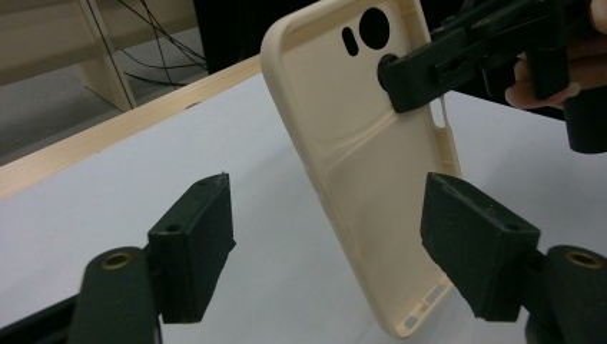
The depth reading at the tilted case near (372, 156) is 145 millimeters.
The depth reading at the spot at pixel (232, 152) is 357 millimeters.
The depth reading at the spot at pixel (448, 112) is 418 millimeters.
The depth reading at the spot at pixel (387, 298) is 165 millimeters.
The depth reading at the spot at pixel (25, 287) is 234 millimeters.
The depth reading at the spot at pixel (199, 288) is 72 millimeters.
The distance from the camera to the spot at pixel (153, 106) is 474 millimeters.
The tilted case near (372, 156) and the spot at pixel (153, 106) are 430 millimeters apart.
